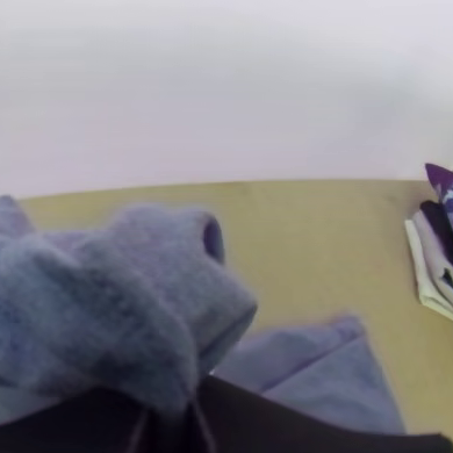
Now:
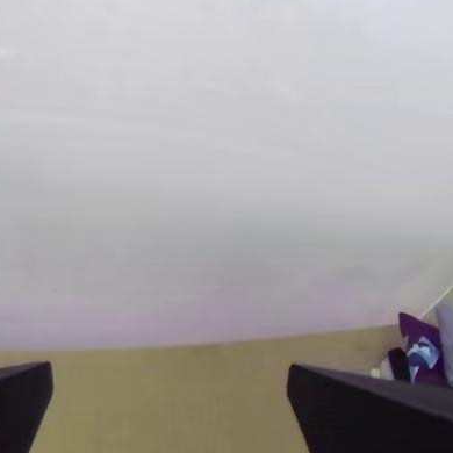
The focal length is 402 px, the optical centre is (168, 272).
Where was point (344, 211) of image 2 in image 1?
[366, 50]
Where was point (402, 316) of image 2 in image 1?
[429, 167]
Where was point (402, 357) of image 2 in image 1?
[436, 207]
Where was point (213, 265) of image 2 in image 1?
[228, 99]
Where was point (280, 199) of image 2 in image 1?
[302, 26]
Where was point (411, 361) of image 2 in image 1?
[449, 208]
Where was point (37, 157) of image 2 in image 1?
out of view
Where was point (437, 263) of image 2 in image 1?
[450, 126]
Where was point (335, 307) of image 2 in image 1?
[350, 161]
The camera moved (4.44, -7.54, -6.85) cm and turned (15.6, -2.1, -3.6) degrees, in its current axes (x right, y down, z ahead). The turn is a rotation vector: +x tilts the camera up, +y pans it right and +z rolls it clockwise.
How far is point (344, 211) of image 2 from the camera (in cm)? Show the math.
Same point in image 1: (366, 50)
Lens distortion: too large to triangulate
Depth by eye ≈ 61.3 cm
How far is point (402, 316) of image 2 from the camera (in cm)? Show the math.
Same point in image 1: (429, 167)
Lens distortion: too large to triangulate
Depth by eye ≈ 60.3 cm
